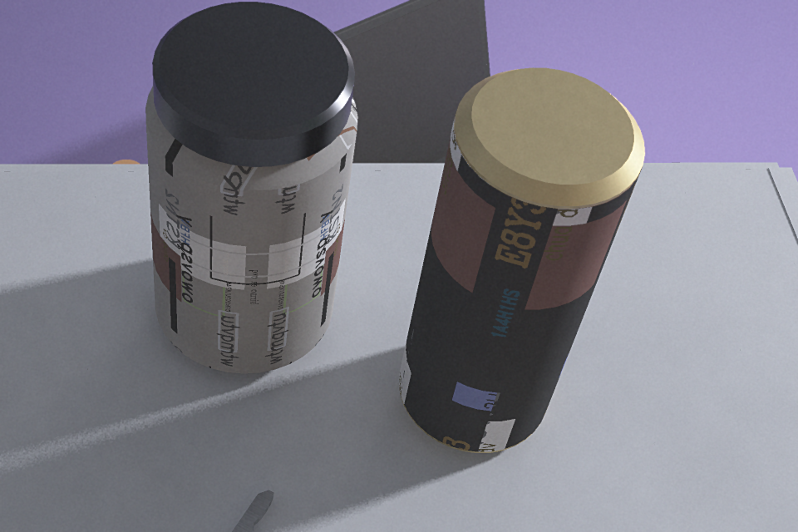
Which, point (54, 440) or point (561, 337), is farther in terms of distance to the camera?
point (54, 440)

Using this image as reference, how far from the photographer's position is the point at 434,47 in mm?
1239

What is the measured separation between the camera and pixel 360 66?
3.901ft

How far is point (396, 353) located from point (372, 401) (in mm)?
23

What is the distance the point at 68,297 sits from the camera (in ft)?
1.466

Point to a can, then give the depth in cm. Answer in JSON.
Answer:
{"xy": [514, 253], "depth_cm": 34.1}

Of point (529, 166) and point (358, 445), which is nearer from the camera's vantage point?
point (529, 166)

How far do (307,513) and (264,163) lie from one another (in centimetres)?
12.2

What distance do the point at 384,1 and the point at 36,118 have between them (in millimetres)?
439

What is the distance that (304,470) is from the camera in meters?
0.414

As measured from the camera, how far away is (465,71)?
1279mm

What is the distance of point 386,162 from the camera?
4.129 feet

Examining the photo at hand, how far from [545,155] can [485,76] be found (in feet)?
3.235

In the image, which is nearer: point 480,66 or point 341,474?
point 341,474

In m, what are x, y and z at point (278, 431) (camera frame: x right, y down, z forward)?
(-0.041, 0.056, 0.422)

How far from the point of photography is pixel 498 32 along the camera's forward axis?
147.7cm

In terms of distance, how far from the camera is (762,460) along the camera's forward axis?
0.439m

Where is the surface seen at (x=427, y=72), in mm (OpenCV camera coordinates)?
(29, -193, 1246)
